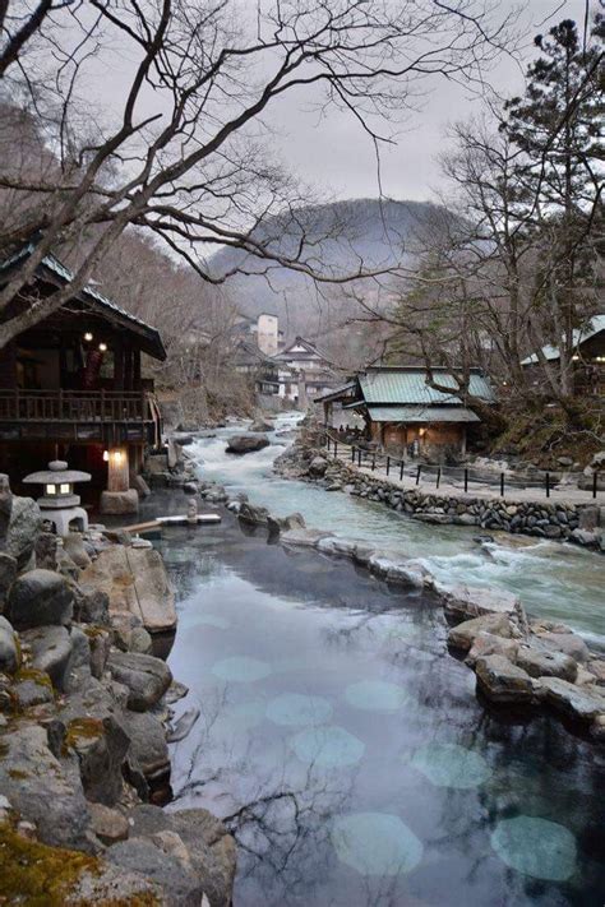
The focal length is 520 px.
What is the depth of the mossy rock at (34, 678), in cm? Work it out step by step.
Edges: (16, 674), (52, 683)
Real size ≈ 26.9 cm
Size in pixels = √((52 - 16)² + (683 - 674)²) = 37 px
Depth = focal length × real size / size in pixels = 520 × 26.9 / 37 = 378.1 cm
